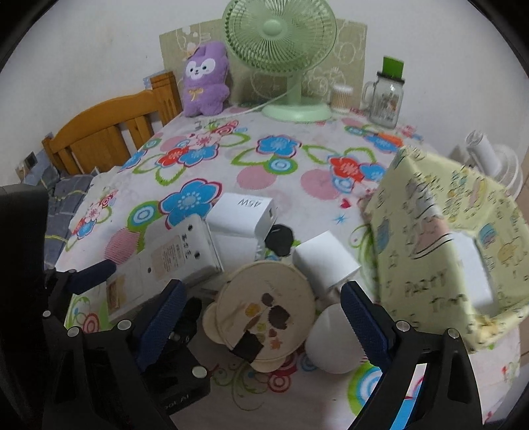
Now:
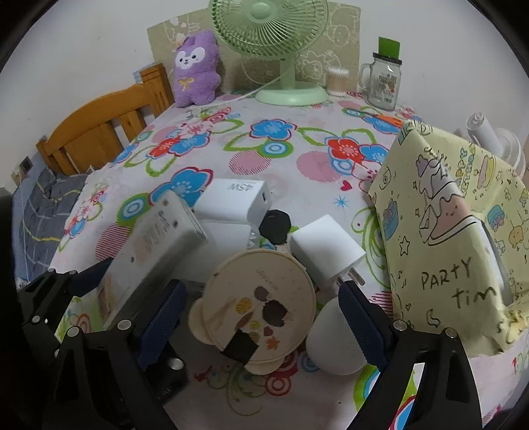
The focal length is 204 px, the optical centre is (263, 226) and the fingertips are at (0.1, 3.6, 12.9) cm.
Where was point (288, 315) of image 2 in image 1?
[290, 319]
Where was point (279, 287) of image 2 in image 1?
[283, 294]
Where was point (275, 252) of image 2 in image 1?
[280, 263]
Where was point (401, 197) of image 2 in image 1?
[393, 216]
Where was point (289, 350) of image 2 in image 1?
[290, 351]
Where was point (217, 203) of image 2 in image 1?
[226, 218]
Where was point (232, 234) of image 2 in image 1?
[241, 247]
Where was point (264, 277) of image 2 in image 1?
[270, 285]
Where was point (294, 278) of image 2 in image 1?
[296, 286]
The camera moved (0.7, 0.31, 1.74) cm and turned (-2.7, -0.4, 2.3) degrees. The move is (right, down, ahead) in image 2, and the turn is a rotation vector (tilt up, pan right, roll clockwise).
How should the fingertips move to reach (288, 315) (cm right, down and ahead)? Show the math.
Same point in image 1: (290, 319)
Lens distortion: small
With the camera's turn undone = (290, 319) rotated by (2.7, 0.4, -2.3) degrees = (294, 307)
Disparity in y = 307 - 315 = -8 px, too small to triangulate
Depth: about 11.8 cm
Right of the camera: about 1.6 cm
Down from the camera: about 5.5 cm
Offset = (right, down, depth) - fingertips = (1.6, 5.5, 11.8) - (0.1, 3.6, 12.9) = (1.5, 1.9, -1.1) cm
Is that point where the fingertips would close? maybe
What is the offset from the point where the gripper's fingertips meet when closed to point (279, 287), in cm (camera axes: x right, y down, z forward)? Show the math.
Same point in image 1: (283, 294)
Lens distortion: small
With the camera's turn undone = (283, 294) rotated by (2.7, 0.4, -2.3) degrees = (287, 283)
Disparity in x = 287 - 279 = 8 px, too small to triangulate
Depth: about 12.0 cm
Right of the camera = (x - centre x) * depth / focal length = (279 - 263) * 12.0 / 204 = 0.9 cm
Down from the camera = (y - centre y) * depth / focal length = (287 - 226) * 12.0 / 204 = 3.6 cm
Offset = (right, down, depth) - fingertips = (0.9, 3.6, 12.0) - (0.1, 3.6, 12.9) = (0.8, 0.0, -0.9) cm
Is that point where the fingertips would close? yes
